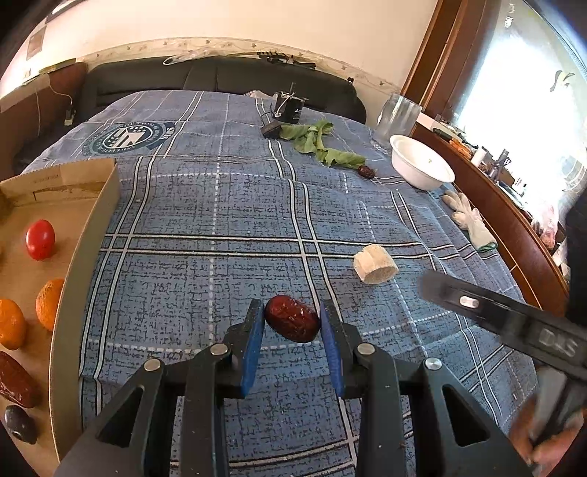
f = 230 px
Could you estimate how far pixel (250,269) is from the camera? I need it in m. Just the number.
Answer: 0.160
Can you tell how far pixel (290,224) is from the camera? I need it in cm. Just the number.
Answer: 20.3
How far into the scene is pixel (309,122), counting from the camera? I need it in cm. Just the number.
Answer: 44.0
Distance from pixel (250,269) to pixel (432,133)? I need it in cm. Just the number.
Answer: 109.2
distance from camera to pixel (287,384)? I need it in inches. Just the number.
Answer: 4.4
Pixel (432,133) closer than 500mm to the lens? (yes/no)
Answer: no
